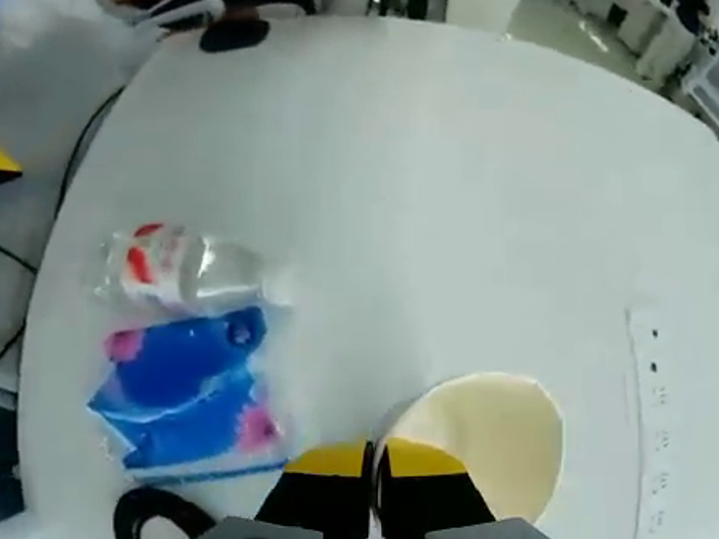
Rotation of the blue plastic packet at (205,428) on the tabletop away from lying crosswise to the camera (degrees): 23°
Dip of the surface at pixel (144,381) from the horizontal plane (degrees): 32°
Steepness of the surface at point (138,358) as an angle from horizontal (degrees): 5°
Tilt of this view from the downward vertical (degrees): 24°
